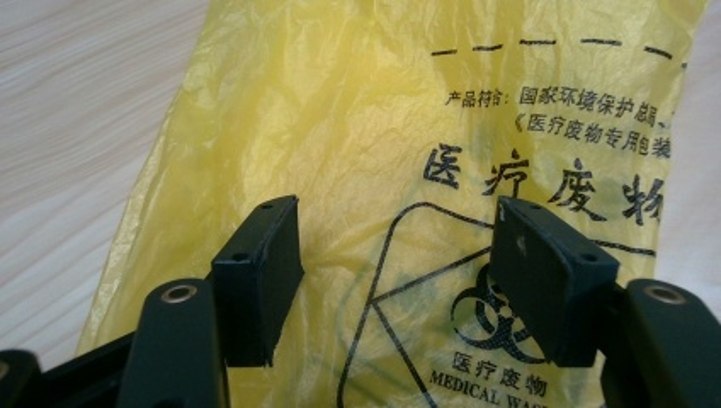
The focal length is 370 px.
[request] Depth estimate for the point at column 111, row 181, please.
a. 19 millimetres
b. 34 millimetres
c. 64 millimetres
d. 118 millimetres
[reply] d
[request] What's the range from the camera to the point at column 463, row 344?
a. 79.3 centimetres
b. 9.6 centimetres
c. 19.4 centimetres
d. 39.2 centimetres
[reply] b
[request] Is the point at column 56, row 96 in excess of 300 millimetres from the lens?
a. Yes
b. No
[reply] b
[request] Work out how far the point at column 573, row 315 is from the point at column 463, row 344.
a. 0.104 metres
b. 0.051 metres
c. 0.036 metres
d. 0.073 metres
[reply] c
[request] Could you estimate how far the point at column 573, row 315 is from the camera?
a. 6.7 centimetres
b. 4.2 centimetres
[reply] a
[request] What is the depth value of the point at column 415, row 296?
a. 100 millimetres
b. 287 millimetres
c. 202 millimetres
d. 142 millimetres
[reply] a
